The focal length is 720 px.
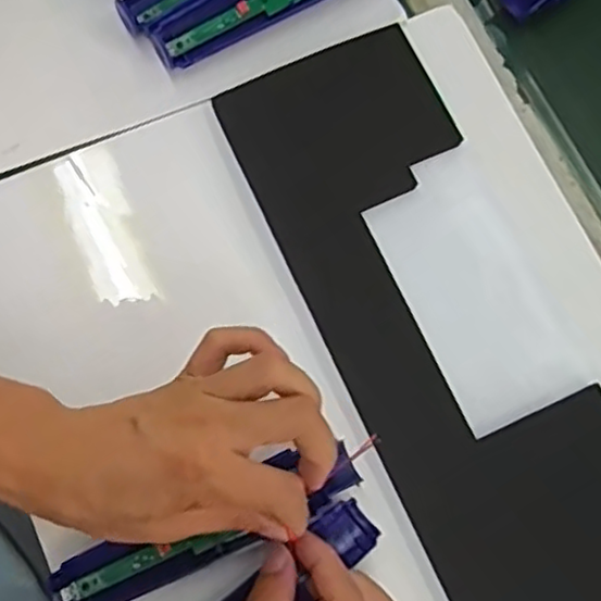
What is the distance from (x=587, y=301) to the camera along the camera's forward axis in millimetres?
453

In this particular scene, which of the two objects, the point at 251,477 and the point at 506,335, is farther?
the point at 506,335

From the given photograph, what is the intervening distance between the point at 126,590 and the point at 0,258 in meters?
0.228

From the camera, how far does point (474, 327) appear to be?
445mm

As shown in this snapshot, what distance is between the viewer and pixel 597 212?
0.476 m

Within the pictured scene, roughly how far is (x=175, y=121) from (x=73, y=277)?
0.430 ft

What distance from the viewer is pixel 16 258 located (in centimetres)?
46.8

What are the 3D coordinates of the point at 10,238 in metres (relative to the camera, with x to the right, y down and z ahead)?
(-0.190, -0.040, 0.459)

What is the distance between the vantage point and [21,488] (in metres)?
0.316

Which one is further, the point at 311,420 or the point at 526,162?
the point at 526,162

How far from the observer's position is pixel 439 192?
459 millimetres

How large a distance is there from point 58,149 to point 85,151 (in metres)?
0.017

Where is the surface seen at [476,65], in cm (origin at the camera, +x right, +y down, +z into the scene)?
(11.4, -15.3, 48.6)

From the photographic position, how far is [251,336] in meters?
0.357

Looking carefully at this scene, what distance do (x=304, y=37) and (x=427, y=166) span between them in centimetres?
11.5

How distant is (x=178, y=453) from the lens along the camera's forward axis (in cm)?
31.1

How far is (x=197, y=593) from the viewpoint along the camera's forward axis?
39.2 cm

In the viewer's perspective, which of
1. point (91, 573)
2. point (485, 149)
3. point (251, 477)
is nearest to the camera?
point (251, 477)

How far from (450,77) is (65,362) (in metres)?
0.330

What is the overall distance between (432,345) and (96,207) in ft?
0.771

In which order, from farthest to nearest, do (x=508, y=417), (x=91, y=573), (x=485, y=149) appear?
(x=485, y=149), (x=508, y=417), (x=91, y=573)

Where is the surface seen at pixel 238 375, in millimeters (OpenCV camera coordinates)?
(-29, 35, 333)

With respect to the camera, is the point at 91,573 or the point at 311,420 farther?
the point at 91,573
